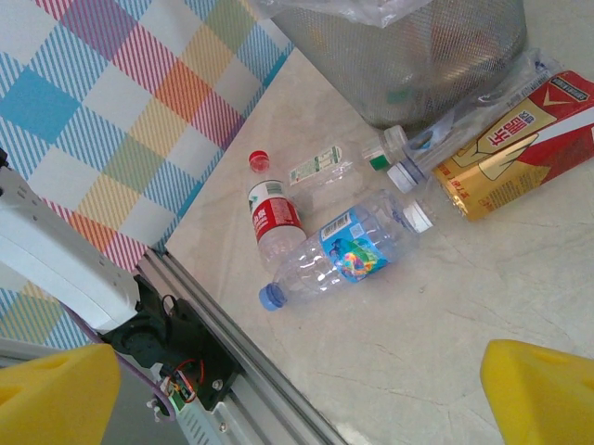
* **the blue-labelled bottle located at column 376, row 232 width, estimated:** 66mm
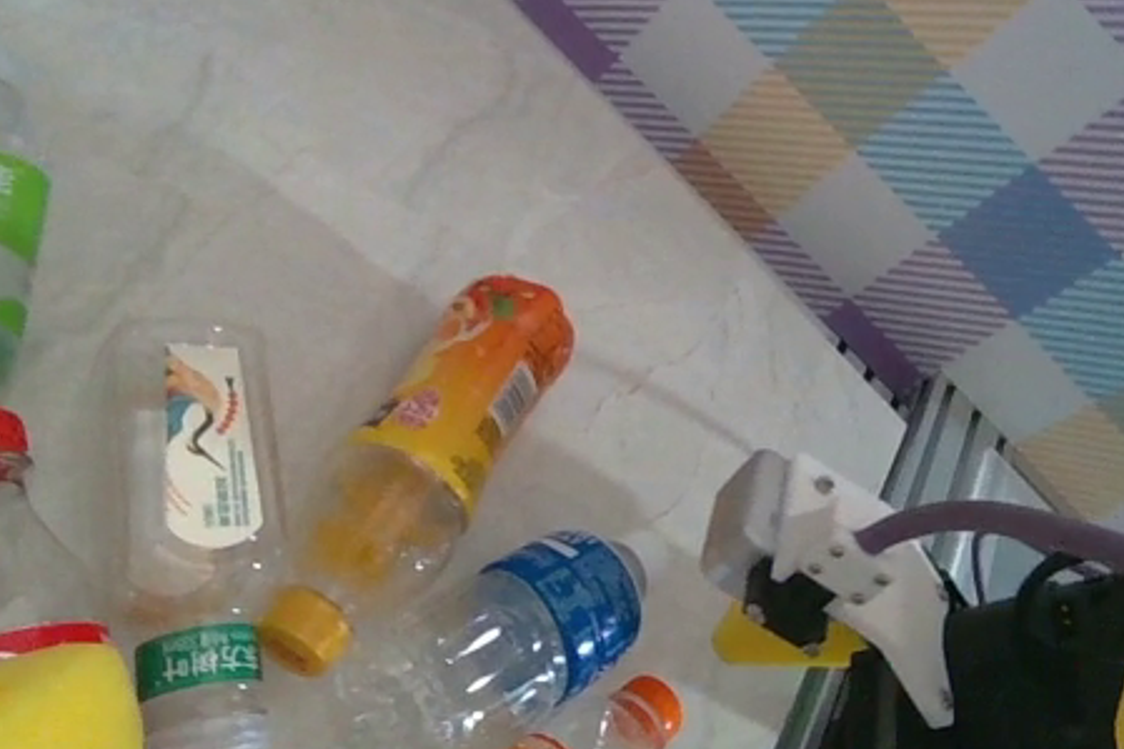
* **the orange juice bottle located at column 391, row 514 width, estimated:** 56mm
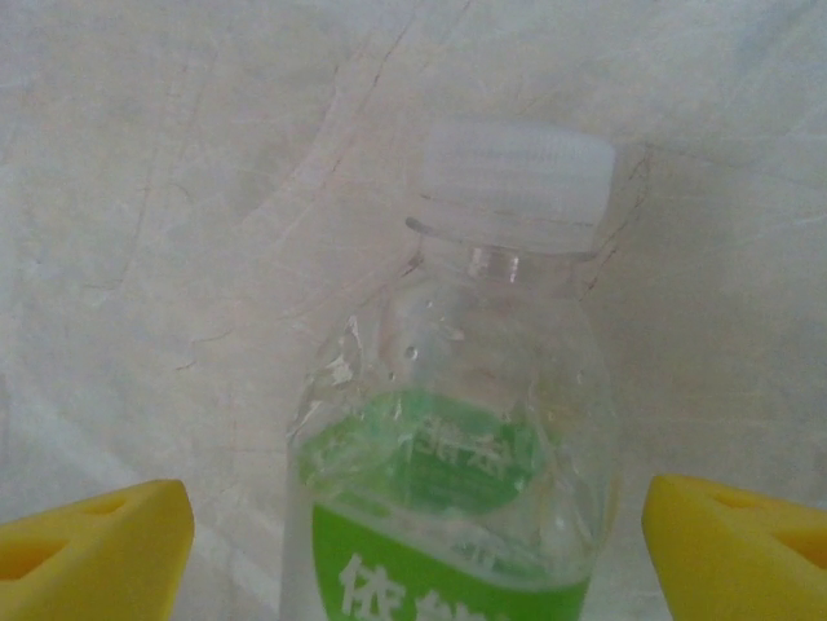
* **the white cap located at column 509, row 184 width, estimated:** 28mm
